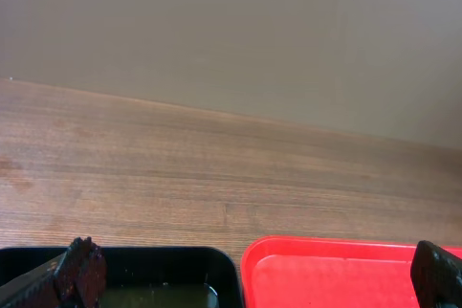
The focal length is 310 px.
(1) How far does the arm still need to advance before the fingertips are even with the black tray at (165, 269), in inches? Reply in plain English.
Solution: Measured along the approach axis, the fingertips are short of the black tray at (165, 269) by 4.7in.
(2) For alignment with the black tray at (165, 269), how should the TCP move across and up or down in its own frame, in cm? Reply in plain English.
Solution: In the end effector's frame, pointing the fingers straight at the black tray at (165, 269) calls for a shift of 7.8cm to the left and 13.4cm down.
